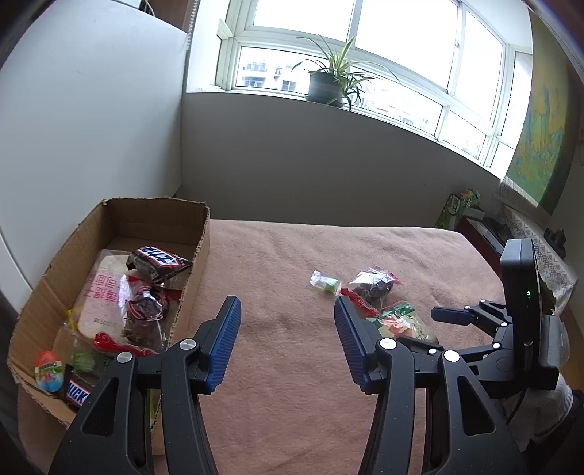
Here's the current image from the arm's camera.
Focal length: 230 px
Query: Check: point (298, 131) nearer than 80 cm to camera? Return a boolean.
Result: true
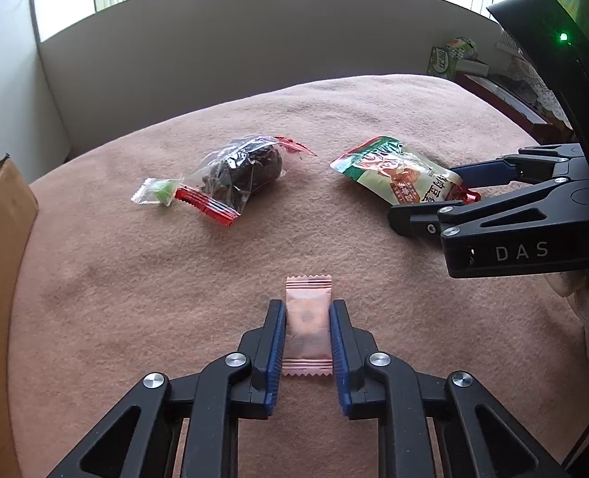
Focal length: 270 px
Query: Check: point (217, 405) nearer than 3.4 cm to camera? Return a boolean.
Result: false
